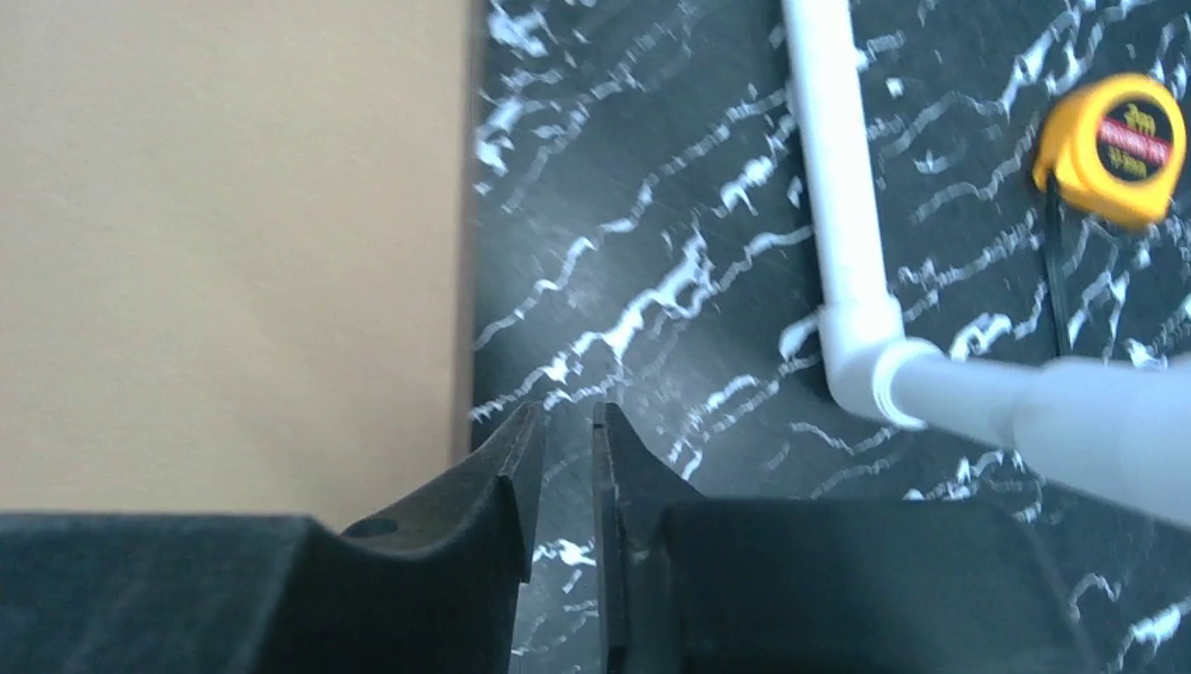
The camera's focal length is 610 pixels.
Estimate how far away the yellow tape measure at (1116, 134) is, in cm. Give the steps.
Real size ≈ 6.0 cm
Edge pixels: (1091, 211), (1136, 75)
Size in the image = √((1136 − 1091)² + (211 − 75)²) = 143 px
Depth = focal length × real size / size in the image = 610 × 6.0 / 143 = 25.6 cm
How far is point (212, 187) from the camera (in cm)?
24.3
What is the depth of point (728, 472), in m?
0.274
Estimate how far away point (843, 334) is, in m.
0.252
